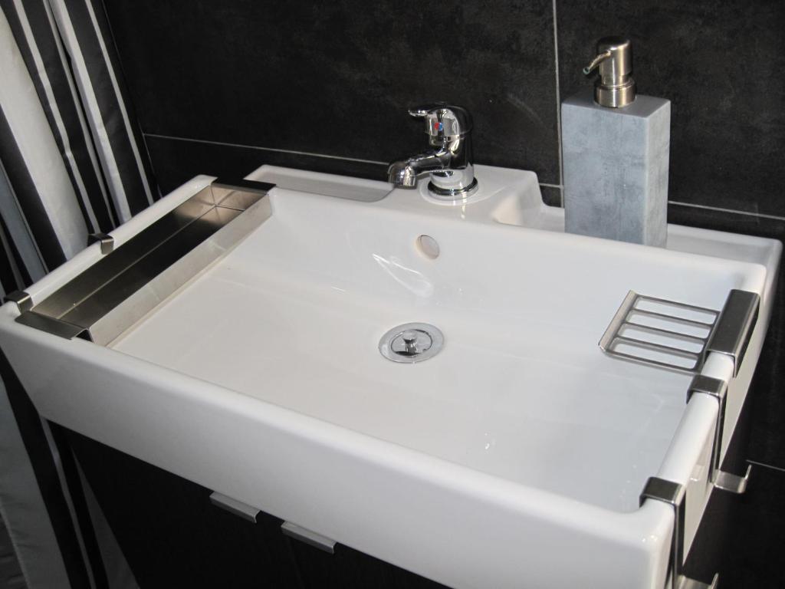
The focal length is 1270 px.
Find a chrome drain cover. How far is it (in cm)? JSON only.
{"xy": [412, 342], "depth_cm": 121.3}
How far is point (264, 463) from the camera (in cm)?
105.2
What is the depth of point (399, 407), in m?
1.147
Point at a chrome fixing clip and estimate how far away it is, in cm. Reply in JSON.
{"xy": [717, 445], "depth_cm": 102.7}
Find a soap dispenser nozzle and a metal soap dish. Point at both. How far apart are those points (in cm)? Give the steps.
Soap dispenser nozzle: at (613, 72), depth ≈ 106.3 cm
Metal soap dish: at (680, 331), depth ≈ 110.8 cm
Gap in the image plane ≈ 22.8 cm
Depth gap = 110.8 - 106.3 = 4.5 cm
Distance = sqrt(gap in the image plane^2 + depth gap^2) = sqrt(22.8^2 + 4.5^2) = 23.2 cm
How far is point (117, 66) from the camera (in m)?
1.488
